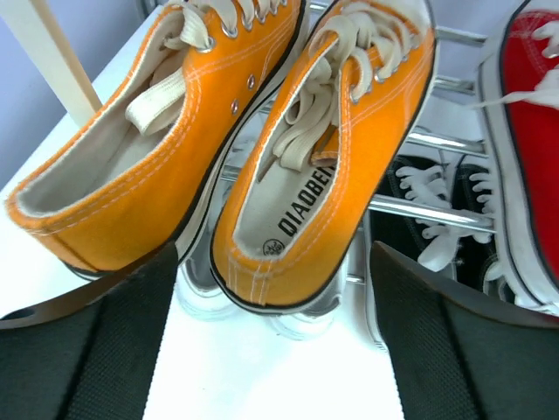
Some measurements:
Operator: Would moving the gripper rightward in the image take it from the red shoe at (532,131) toward the orange shoes at (323,166)?
Robot: no
Operator: Would a leftward swipe starting at the orange shoes at (323,166), as seen by the camera, head toward the red shoe at (532,131)?
Robot: no
